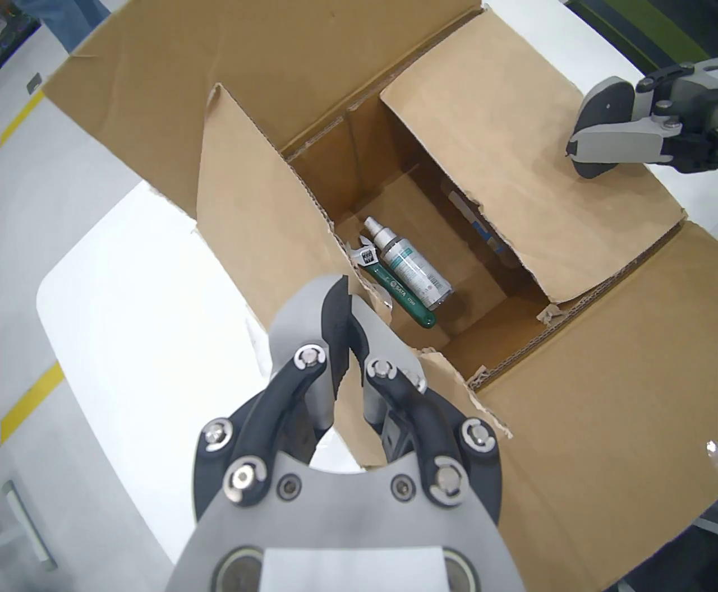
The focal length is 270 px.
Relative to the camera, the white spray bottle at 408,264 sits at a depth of 32 cm.
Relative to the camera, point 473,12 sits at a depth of 20 cm.
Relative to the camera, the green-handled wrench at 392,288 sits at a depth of 34 cm.
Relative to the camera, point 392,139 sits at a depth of 28 cm.
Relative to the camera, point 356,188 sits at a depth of 33 cm.
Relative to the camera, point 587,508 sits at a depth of 13 cm.
